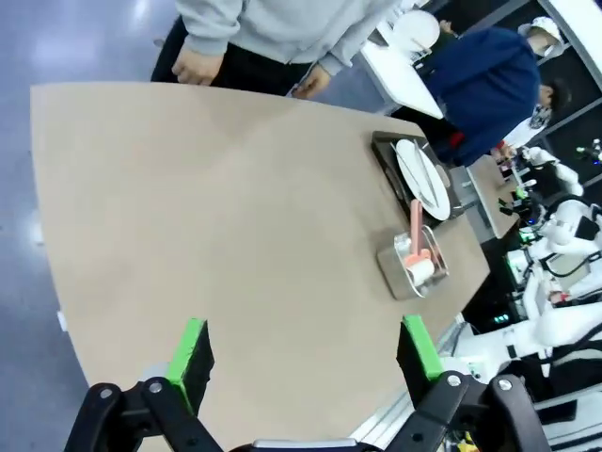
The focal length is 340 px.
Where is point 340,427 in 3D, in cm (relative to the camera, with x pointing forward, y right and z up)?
(42.8, 5.9, -27.7)

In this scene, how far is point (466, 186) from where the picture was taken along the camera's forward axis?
2030 millimetres

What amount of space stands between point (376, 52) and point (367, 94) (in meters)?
1.805

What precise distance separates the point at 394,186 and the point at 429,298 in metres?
0.278

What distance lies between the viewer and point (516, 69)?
55.58 inches

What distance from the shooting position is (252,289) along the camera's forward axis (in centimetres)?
43.7

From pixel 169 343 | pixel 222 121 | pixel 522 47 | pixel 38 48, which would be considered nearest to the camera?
pixel 169 343

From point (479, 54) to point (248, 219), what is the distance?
175.8cm

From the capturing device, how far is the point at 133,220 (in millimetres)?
364

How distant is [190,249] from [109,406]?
1.078 ft

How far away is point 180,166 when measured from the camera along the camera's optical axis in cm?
43.8

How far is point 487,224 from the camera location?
6.641 ft

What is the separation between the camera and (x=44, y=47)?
110.8 cm

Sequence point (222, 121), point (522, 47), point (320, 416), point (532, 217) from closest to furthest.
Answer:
point (320, 416) < point (222, 121) < point (532, 217) < point (522, 47)

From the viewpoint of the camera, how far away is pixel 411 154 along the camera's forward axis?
949 mm

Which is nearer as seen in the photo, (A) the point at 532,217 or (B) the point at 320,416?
(B) the point at 320,416

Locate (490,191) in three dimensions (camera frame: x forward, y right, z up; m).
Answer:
(2.089, 1.314, 0.274)

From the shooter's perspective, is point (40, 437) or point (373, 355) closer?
point (373, 355)

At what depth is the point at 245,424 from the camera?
1.144 ft

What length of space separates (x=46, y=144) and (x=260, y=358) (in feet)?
1.217

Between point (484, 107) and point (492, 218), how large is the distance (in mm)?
698

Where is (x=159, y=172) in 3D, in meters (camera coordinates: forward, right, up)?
(0.412, -0.181, 0.076)

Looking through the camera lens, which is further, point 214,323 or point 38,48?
point 38,48
